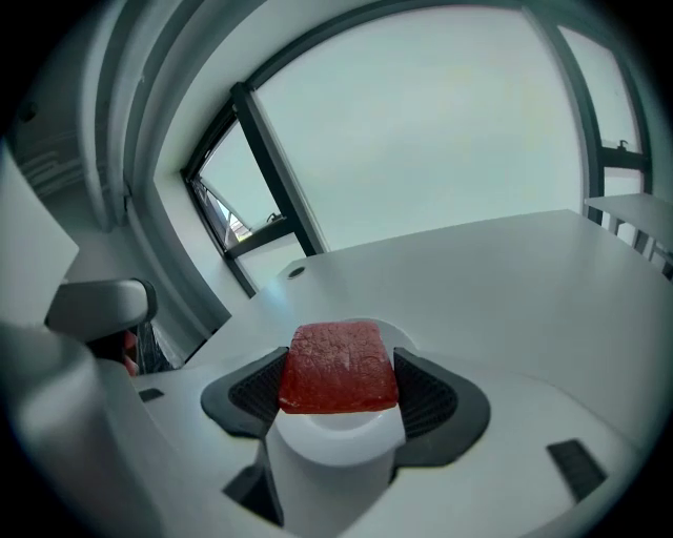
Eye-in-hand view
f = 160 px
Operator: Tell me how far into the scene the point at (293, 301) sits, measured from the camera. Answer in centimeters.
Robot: 33.2 centimeters
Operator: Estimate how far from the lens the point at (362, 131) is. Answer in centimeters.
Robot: 56.3 centimeters
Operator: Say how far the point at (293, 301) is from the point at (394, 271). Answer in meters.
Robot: 0.216 meters
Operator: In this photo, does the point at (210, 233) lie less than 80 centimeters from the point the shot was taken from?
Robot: no
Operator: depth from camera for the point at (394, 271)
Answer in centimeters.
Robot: 28.1 centimeters
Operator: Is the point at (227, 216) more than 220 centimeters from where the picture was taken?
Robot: no
